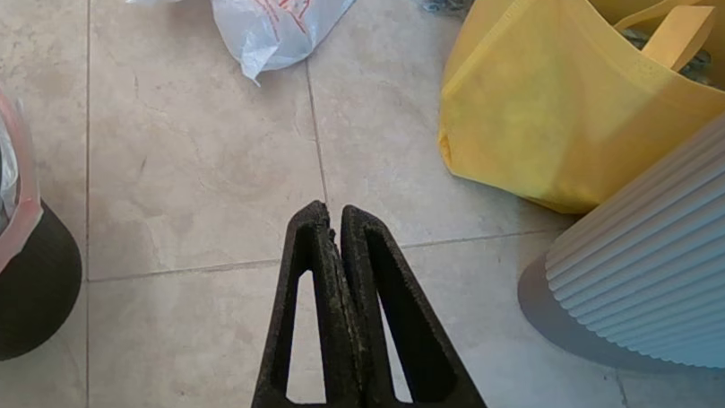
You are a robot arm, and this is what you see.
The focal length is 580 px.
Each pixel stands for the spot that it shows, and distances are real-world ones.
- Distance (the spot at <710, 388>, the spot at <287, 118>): 0.591 meters
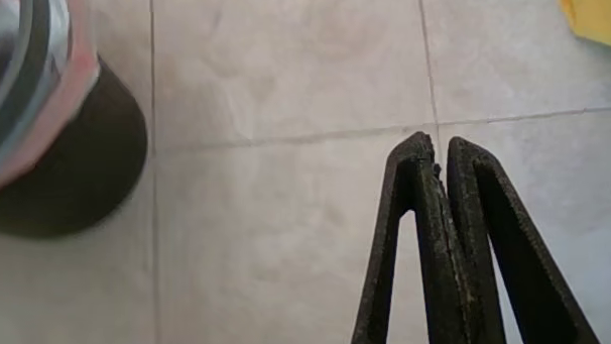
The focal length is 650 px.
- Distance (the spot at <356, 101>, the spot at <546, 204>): 0.228 meters
